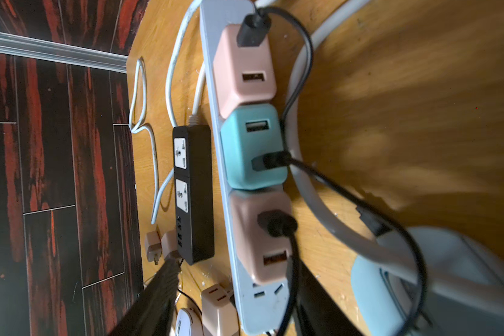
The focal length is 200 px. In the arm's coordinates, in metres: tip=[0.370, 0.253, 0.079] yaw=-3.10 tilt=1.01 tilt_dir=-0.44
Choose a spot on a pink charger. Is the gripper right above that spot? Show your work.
Pink charger: pixel (260, 249)
Spot straight below the gripper: (247, 265)
Error right in the picture: about 0.005 m
Error up in the picture: about 0.009 m
Picture right, in the arm's axes = (cos(yaw), sin(yaw)) = (cos(-3.10), sin(-3.10)) = (-0.999, -0.042)
Picture up, in the arm's axes = (-sin(yaw), cos(yaw)) = (0.042, -0.999)
Move = error right * picture right + error up * picture up = 0.005 * (-0.999, -0.042) + 0.009 * (0.042, -0.999) = (-0.005, -0.009) m
Goal = tip + move = (0.370, 0.253) + (-0.005, -0.009) = (0.365, 0.244) m
Distance to move = sqrt((-0.005)^2 + (-0.009)^2) = 0.010 m
Lined up (within 0.02 m)? 0.010 < 0.02, so yes
